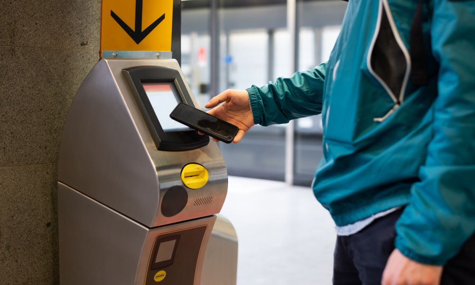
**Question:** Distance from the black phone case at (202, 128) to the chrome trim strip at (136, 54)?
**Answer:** 0.3 m

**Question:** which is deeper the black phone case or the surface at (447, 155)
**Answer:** the black phone case

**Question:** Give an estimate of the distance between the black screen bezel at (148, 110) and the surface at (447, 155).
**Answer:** 0.7 m

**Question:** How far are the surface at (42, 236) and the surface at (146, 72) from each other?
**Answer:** 0.6 m

